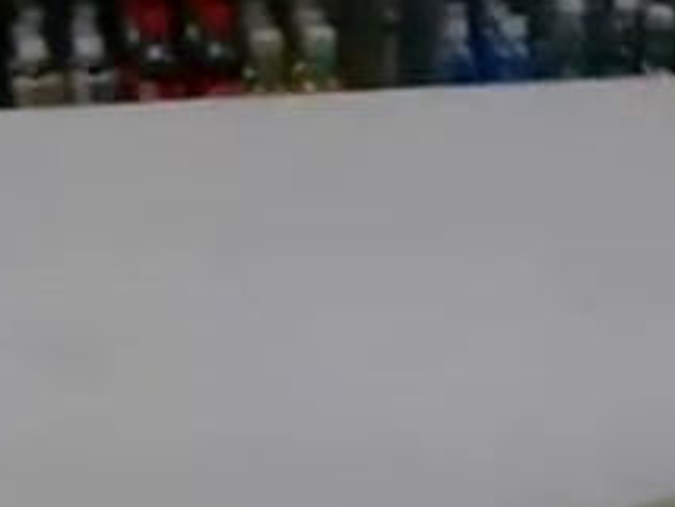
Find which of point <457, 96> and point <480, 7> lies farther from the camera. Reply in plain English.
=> Point <480, 7> is further away.
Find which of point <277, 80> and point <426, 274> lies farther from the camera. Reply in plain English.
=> Point <277, 80> is further away.
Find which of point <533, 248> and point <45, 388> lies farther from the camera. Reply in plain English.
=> Point <533, 248> is further away.
